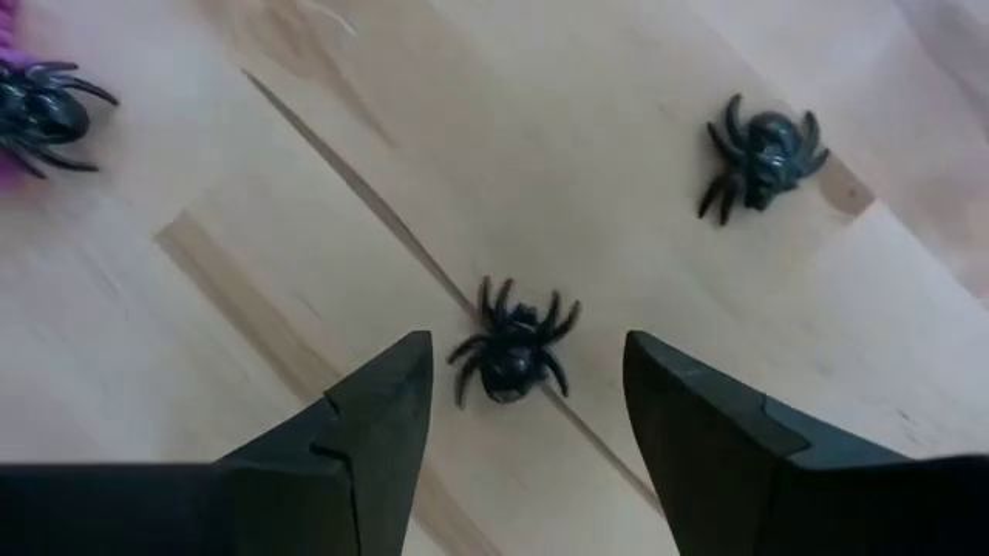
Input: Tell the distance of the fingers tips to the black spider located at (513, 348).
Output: 0.009 meters
